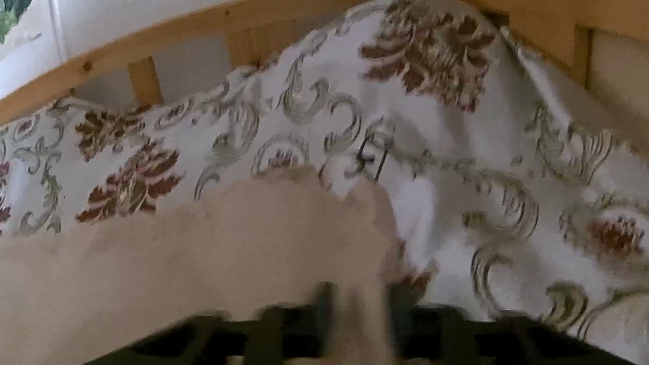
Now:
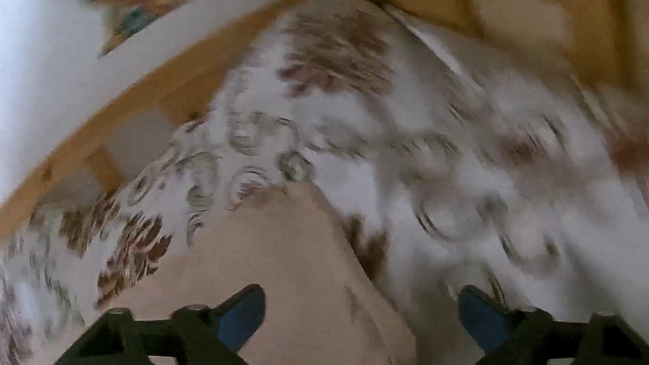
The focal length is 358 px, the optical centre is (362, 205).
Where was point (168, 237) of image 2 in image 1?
[176, 178]
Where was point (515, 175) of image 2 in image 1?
[603, 270]
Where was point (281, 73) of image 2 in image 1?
[364, 50]
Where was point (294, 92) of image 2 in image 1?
[370, 74]
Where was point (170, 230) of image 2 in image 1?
[182, 171]
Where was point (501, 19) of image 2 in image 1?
[617, 80]
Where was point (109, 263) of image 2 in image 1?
[110, 179]
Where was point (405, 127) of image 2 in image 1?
[481, 158]
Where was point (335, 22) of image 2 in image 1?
[439, 19]
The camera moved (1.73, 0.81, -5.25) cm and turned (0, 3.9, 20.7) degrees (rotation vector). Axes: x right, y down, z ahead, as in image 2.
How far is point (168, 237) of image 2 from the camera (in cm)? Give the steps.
Same point in image 1: (176, 178)
Lens distortion: too large to triangulate
Estimated depth: about 38.5 cm
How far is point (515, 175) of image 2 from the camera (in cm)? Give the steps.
Same point in image 1: (603, 270)
Lens distortion: too large to triangulate
Estimated depth: about 20.1 cm
